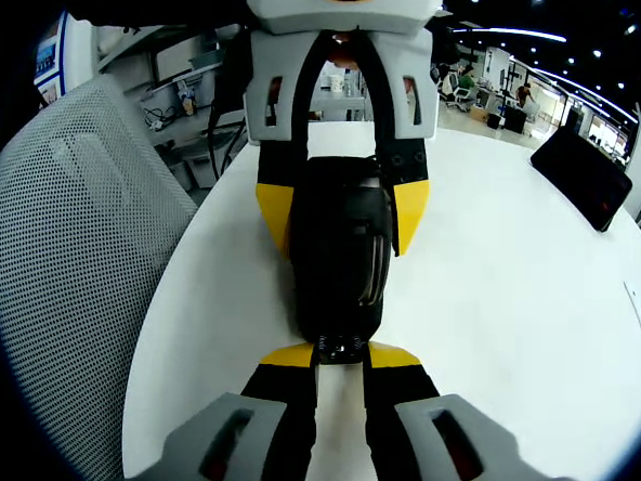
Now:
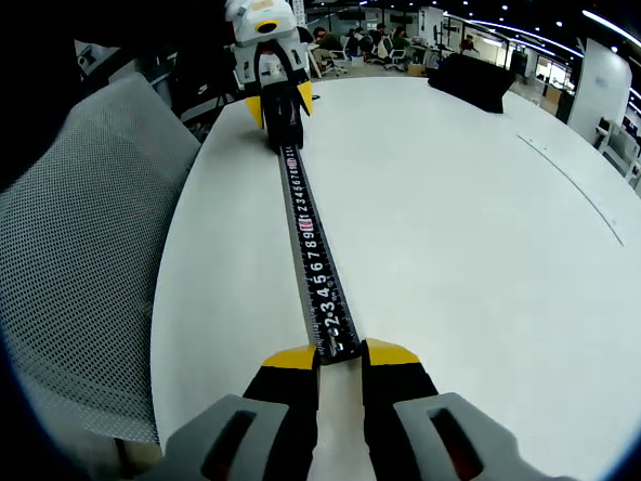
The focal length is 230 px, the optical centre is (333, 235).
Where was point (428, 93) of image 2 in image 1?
[532, 180]
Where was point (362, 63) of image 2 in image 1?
hidden
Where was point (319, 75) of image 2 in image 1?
hidden
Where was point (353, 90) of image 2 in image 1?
[443, 152]
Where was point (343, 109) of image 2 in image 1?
[438, 201]
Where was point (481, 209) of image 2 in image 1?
out of view
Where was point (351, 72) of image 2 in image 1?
hidden
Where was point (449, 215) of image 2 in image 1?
out of view
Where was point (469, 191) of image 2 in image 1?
out of view
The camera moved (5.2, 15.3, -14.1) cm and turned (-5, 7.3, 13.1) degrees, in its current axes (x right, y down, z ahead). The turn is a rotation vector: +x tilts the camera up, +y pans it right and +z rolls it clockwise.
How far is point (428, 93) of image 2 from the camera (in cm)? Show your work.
In image 1: (532, 180)
Lens distortion: too large to triangulate
Estimated depth ≈ 46.3 cm
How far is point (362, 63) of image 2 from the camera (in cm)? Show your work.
In image 1: hidden, so can't triangulate
Estimated depth ≈ 387.0 cm
